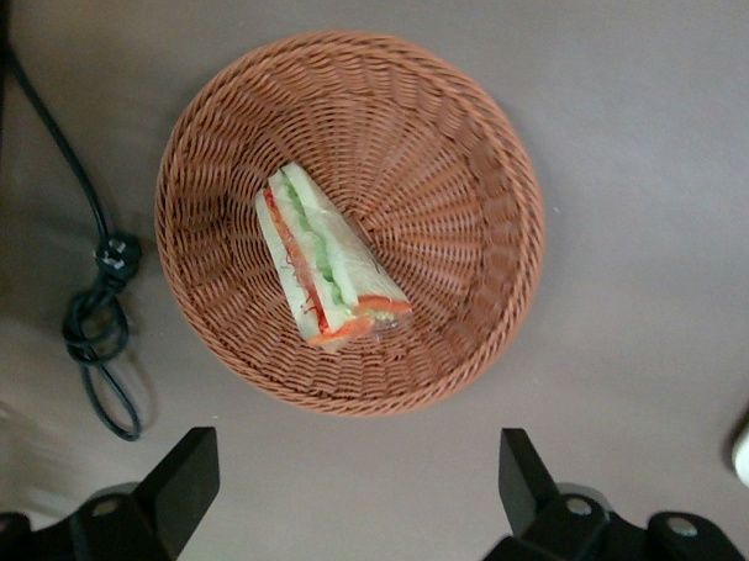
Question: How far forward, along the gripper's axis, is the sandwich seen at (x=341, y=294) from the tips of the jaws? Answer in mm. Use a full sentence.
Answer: The approach-axis offset between the TCP and the sandwich seen at (x=341, y=294) is 146 mm.

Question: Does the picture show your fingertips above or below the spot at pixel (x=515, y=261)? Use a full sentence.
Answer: In the picture, the fingertips are below the spot at pixel (x=515, y=261).

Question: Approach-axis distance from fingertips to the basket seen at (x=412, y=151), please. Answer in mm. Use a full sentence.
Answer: The fingertips would draw even with the basket seen at (x=412, y=151) after a forward move of 225 mm.

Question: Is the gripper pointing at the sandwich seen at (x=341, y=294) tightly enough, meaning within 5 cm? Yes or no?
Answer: yes

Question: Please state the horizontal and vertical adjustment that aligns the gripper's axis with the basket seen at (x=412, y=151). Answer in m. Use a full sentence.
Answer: The alignment correction needed for the basket seen at (x=412, y=151) in the end effector's frame is 0.025 m right and 0.117 m up.

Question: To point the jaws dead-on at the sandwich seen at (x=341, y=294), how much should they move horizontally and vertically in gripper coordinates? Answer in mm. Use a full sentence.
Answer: In the end effector's frame, pointing the fingers straight at the sandwich seen at (x=341, y=294) calls for a shift of 23 mm left and 20 mm up.

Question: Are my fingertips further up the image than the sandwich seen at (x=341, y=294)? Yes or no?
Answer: No.

